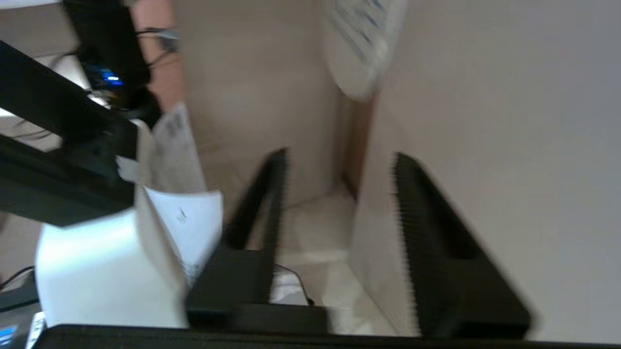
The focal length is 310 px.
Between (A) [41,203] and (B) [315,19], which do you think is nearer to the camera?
(A) [41,203]

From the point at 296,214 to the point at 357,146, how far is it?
13.05 inches

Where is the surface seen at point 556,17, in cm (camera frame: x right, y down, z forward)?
(21.1, -13.5, 26.1)

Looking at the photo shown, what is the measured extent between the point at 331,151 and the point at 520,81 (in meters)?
0.76

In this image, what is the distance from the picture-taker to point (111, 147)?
9.40 inches

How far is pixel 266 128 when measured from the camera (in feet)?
2.90

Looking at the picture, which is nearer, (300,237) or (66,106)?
(66,106)

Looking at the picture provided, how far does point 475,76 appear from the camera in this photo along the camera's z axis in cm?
35.1

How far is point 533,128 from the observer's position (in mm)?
314

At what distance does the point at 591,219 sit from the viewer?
29.6 centimetres

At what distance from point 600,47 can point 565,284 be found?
9.99 inches

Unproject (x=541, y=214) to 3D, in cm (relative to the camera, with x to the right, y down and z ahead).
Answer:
(25.7, 4.3, 33.9)

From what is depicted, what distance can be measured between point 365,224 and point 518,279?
14.97 inches

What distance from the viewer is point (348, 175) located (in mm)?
1182

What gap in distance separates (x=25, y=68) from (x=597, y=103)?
44.9 cm

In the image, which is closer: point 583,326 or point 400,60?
point 583,326

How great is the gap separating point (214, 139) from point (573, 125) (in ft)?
2.49

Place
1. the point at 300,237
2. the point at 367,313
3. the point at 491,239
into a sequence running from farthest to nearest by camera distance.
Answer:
1. the point at 300,237
2. the point at 367,313
3. the point at 491,239

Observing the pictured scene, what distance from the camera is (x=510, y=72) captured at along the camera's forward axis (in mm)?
314

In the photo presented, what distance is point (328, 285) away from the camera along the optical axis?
0.94 metres

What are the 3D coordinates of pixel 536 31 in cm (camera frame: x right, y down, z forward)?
(20.6, -13.1, 27.8)

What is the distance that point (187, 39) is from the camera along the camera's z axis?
0.65 m

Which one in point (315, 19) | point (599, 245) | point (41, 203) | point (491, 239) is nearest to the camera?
point (41, 203)
